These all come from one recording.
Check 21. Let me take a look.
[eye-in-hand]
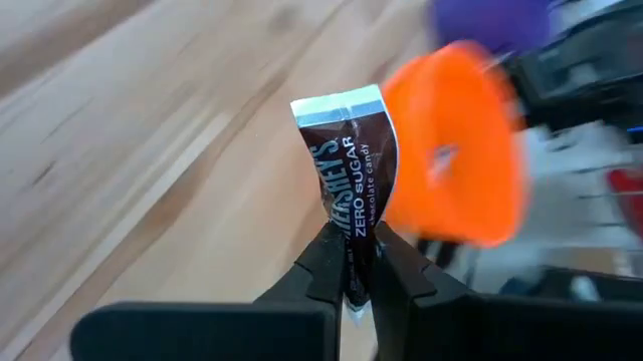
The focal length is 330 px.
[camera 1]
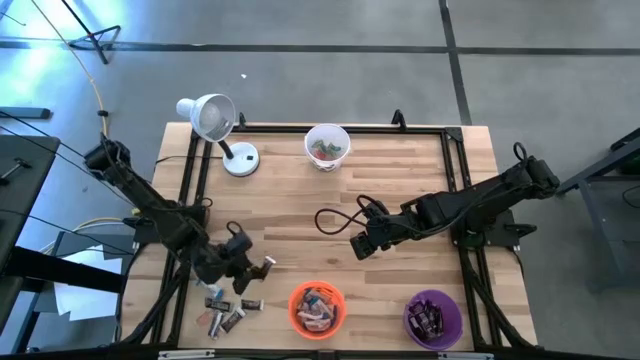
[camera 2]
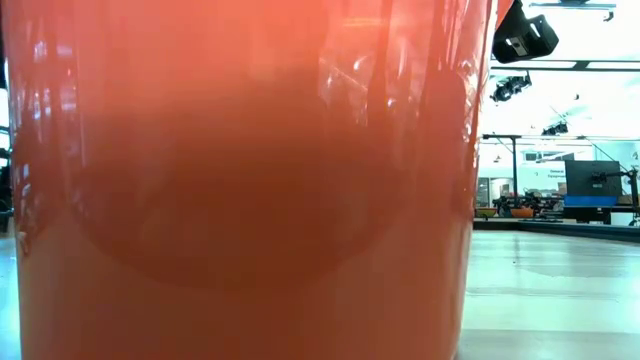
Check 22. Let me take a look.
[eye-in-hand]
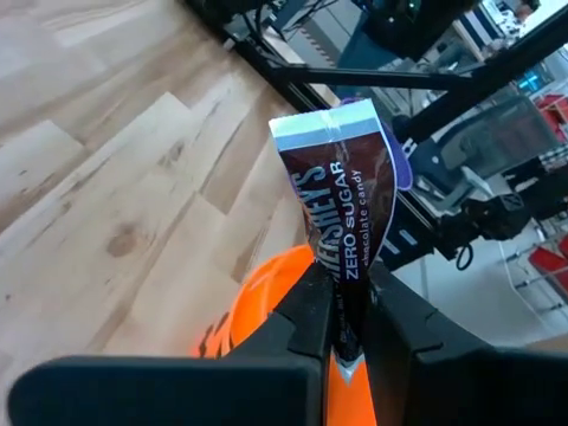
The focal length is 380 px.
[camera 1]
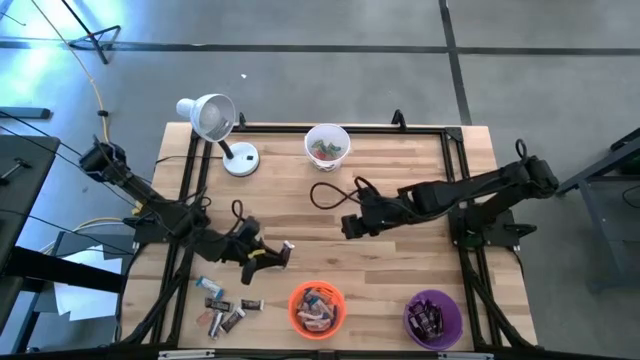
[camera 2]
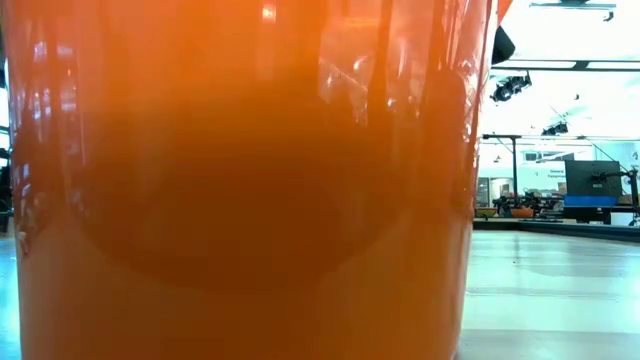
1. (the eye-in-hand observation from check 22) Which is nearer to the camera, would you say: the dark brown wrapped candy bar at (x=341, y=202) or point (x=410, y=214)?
the dark brown wrapped candy bar at (x=341, y=202)
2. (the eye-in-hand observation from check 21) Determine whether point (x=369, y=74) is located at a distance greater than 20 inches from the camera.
no
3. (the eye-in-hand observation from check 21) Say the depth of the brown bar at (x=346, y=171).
3.6 inches
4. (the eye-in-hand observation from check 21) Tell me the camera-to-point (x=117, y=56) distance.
7.8 inches
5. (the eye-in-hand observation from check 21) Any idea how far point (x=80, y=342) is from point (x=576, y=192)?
191.2 inches
